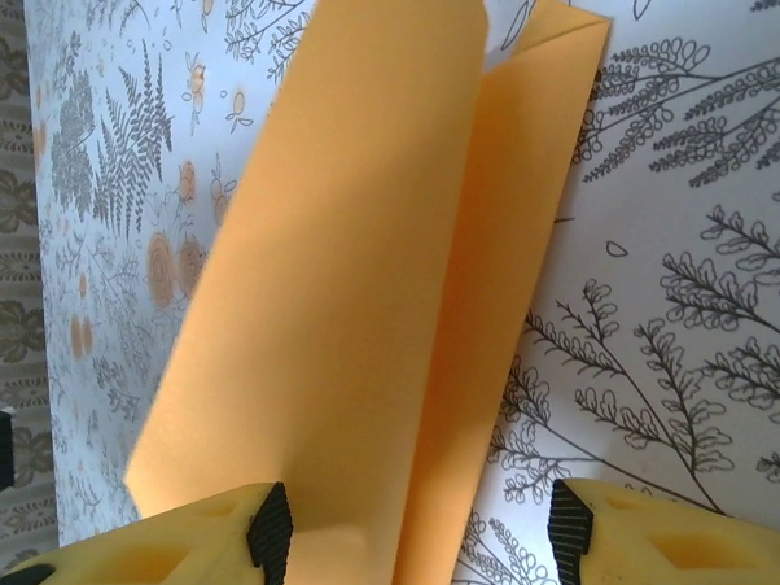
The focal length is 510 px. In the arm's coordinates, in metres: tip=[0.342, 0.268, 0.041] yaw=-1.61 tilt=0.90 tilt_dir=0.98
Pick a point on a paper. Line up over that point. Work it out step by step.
Paper: pixel (389, 148)
Going straight down, the gripper lands at: (508, 469)
Gap right in the picture ≈ -0.003 m
Gap up in the picture ≈ 0.065 m
Picture right, in the arm's axes = (cos(yaw), sin(yaw)) = (cos(-1.61), sin(-1.61)) = (-0.039, -0.999)
Picture up, in the arm's axes = (-sin(yaw), cos(yaw)) = (0.999, -0.039)
Move = gap right × picture right + gap up × picture up = -0.003 × (-0.039, -0.999) + 0.065 × (0.999, -0.039) = (0.065, 0.000) m
New position = tip + move = (0.342, 0.268) + (0.065, 0.000) = (0.407, 0.268) m
Length of the move = √(0.065² + 0.000²) = 0.065 m
Lined up before the move (within 0.02 m)? 0.065 ≥ 0.02, so no
